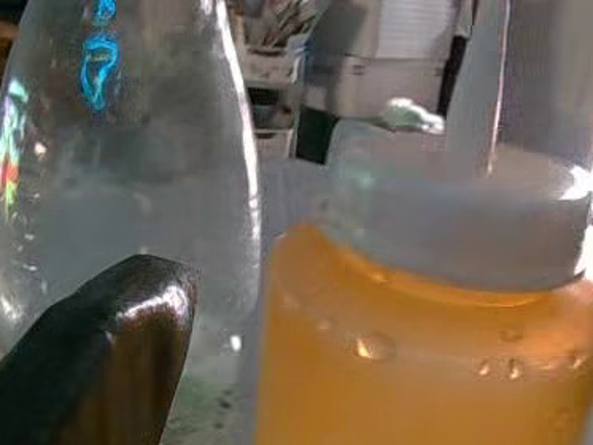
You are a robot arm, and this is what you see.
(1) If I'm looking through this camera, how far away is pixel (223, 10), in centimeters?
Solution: 14.2 centimeters
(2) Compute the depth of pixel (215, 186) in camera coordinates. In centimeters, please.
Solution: 13.8 centimeters
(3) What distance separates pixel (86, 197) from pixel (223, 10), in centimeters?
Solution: 5.0 centimeters
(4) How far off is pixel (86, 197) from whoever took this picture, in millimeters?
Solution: 139 millimeters
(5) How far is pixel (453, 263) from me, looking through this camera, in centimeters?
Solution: 7.3 centimeters
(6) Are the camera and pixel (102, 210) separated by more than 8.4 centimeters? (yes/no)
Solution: yes
